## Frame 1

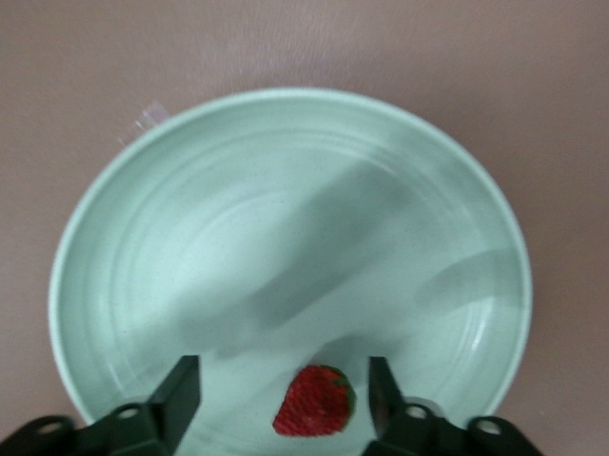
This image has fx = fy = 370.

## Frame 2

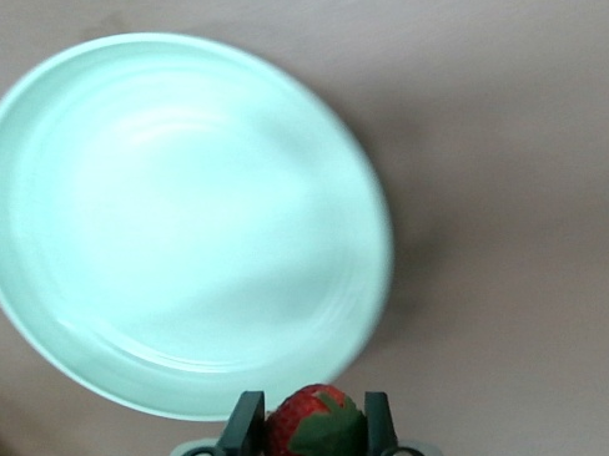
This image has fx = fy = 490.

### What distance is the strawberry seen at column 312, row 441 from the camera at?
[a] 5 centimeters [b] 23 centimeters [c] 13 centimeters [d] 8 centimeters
c

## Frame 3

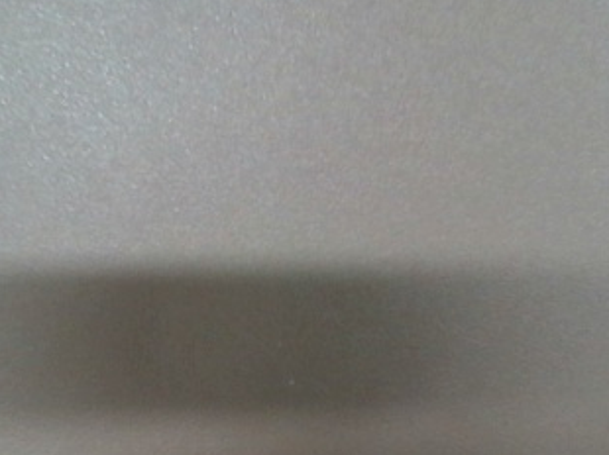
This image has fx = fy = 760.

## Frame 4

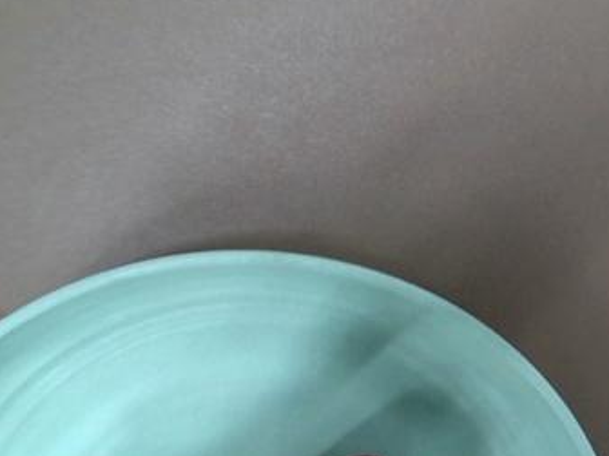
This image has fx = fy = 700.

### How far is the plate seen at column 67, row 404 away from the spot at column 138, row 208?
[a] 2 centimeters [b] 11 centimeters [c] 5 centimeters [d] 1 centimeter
c

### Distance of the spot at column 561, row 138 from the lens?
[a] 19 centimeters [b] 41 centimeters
a

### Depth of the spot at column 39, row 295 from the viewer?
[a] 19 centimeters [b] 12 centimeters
a

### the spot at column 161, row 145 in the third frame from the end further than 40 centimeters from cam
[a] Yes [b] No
b

